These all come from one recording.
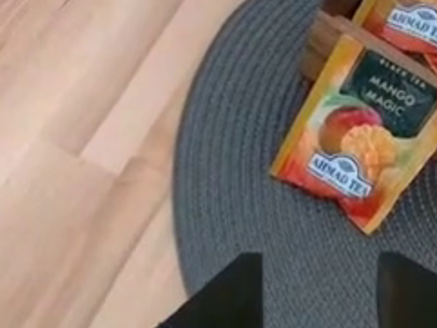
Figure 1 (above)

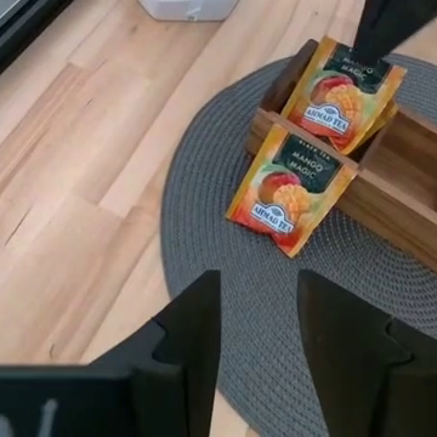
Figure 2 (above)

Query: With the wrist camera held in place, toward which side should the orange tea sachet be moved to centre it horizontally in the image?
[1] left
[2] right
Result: 1
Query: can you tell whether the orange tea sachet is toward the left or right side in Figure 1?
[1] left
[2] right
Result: 2
